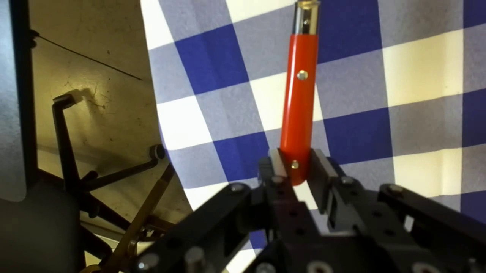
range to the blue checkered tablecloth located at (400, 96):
7.6 inches
